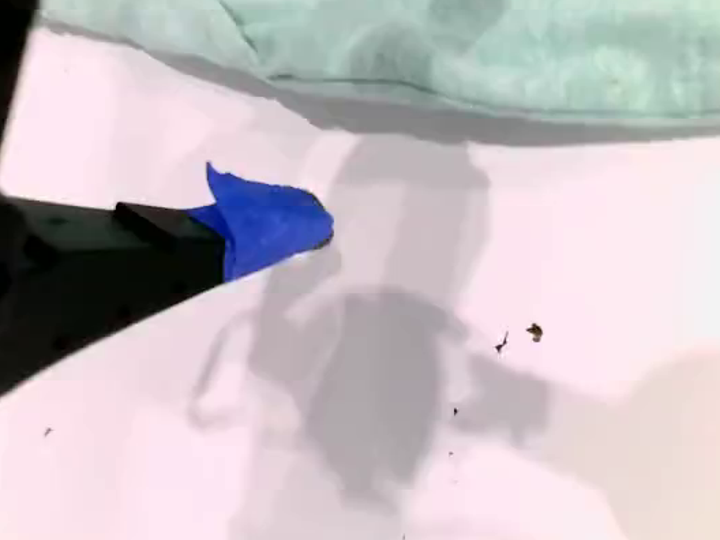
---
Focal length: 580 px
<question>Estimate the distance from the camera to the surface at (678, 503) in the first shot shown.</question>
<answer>108 mm.</answer>
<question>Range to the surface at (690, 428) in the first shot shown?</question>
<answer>108 mm.</answer>
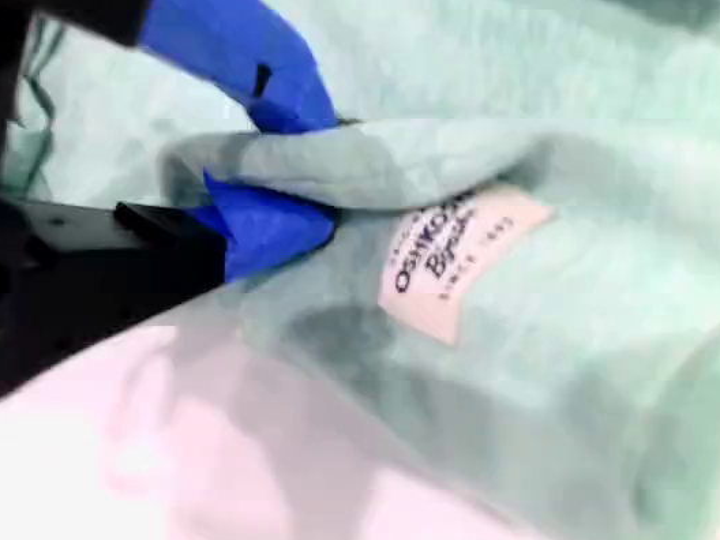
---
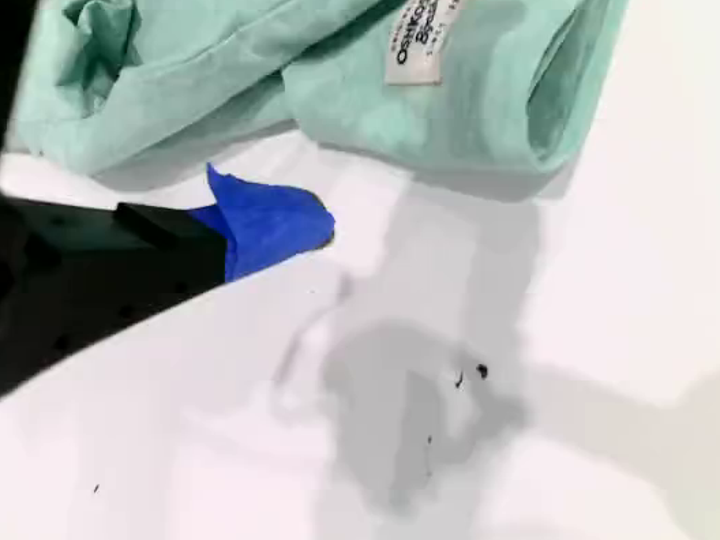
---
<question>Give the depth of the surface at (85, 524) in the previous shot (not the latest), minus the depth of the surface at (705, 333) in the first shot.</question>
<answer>55 mm.</answer>
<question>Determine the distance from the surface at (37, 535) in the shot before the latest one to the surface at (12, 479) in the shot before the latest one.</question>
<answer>21 mm.</answer>
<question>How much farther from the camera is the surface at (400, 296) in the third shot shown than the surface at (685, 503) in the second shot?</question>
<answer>75 mm.</answer>
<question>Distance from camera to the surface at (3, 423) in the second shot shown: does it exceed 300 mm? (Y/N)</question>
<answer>N.</answer>
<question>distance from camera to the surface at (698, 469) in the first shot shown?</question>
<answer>107 mm.</answer>
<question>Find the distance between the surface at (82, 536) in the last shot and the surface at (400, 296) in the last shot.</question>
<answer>176 mm.</answer>
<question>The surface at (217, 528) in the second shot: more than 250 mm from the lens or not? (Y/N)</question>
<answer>N.</answer>
